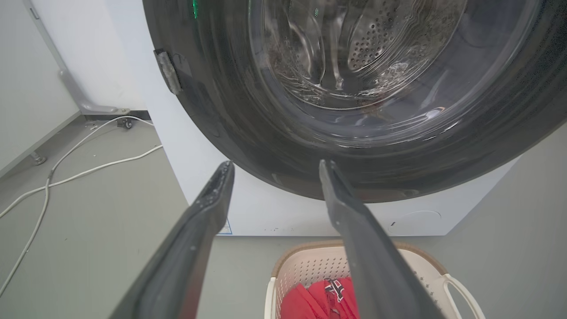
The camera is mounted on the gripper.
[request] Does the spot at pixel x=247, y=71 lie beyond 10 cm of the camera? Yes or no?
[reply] Yes
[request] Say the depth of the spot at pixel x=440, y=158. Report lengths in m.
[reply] Approx. 0.32 m
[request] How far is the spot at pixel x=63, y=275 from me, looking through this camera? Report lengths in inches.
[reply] Approx. 21 in
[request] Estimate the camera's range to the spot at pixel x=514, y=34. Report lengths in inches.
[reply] Approx. 9 in
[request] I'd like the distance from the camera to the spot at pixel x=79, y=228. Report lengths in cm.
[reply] Approx. 64 cm
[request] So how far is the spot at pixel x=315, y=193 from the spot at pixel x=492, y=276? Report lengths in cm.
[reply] Approx. 51 cm
